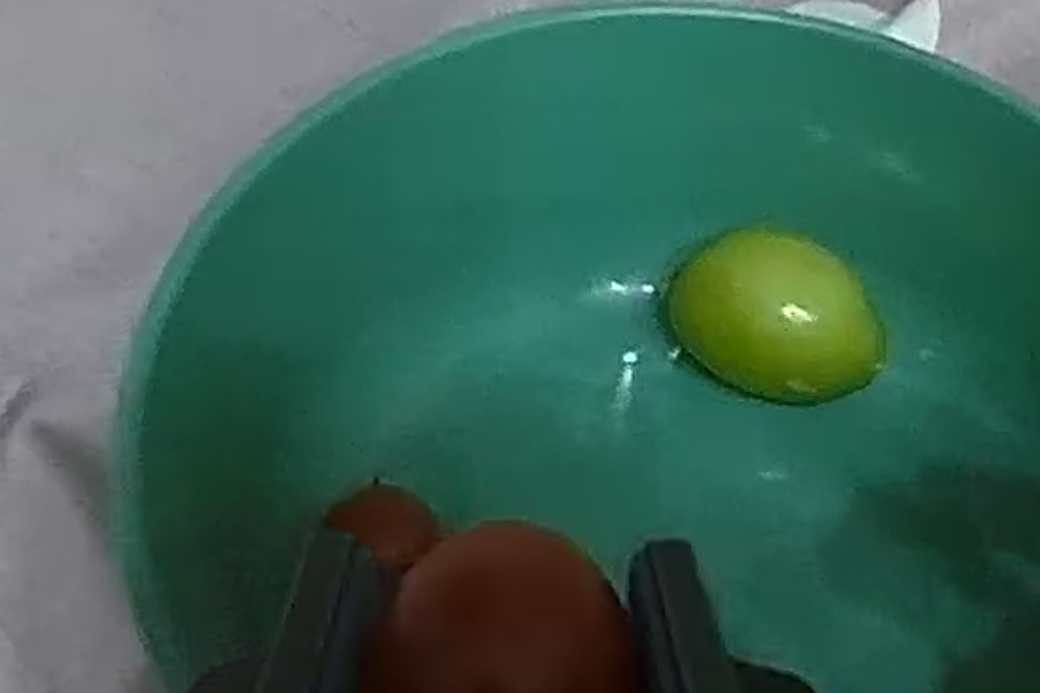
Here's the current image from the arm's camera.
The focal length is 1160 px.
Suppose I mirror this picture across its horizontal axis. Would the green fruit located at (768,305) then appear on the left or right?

right

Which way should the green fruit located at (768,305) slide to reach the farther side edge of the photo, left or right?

left

